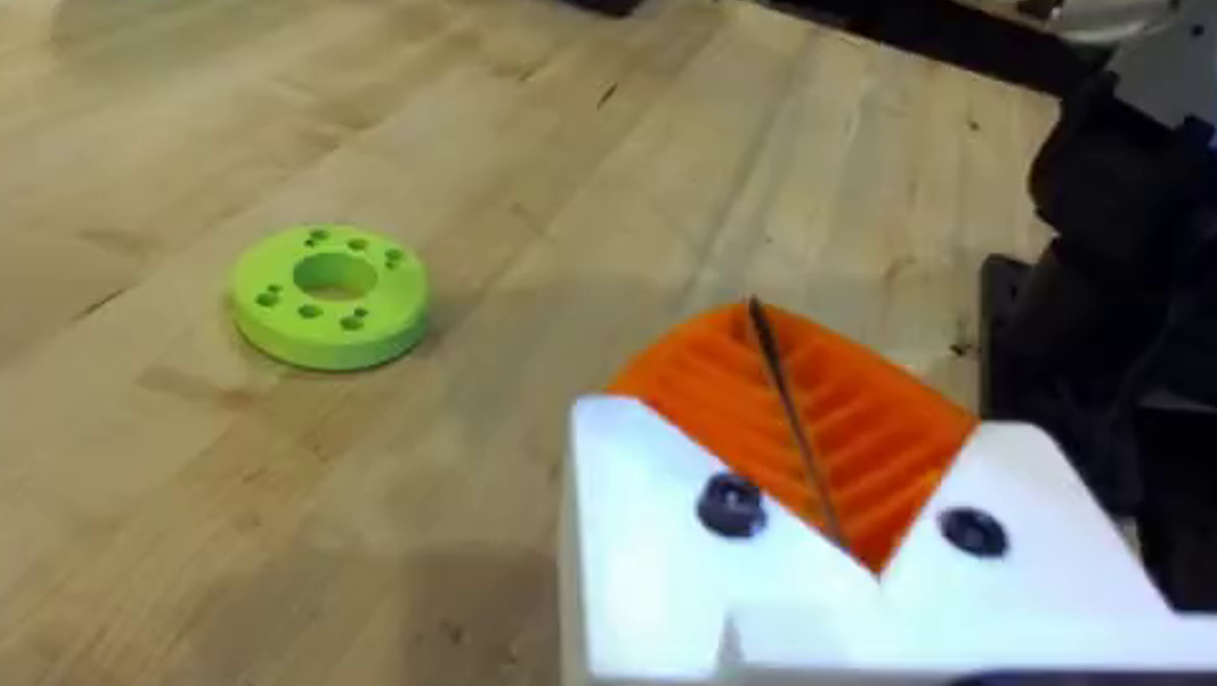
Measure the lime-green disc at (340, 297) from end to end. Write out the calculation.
Real span ≈ 8.4 cm
Edges: (231, 297), (426, 297)
Span in pixels = 426 - 231 = 195 px
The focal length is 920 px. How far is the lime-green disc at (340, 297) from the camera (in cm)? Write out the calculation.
Depth = focal length · real span / span in pixels = 920 · 8.4 / 195 = 39.6 cm
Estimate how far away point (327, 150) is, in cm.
55.0
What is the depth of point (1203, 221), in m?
0.393
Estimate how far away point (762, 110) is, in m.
0.725
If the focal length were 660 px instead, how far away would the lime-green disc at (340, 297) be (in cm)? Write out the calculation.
Depth = focal length · real span / span in pixels = 660 · 8.4 / 195 = 28.4 cm
